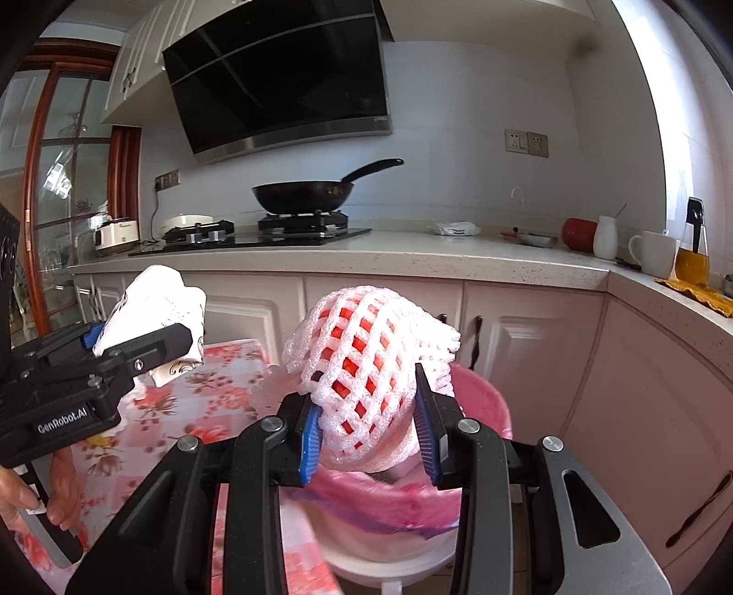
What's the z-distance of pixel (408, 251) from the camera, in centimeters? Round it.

Roughly 47 centimeters from the viewpoint.

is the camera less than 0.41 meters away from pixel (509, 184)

No

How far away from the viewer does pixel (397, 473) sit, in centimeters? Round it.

26 centimeters, roughly.

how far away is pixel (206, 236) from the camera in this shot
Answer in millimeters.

Its depth is about 738 millimeters.

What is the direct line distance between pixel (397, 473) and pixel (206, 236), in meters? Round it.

About 0.80 meters.

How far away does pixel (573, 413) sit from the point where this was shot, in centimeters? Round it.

Close to 48 centimeters.

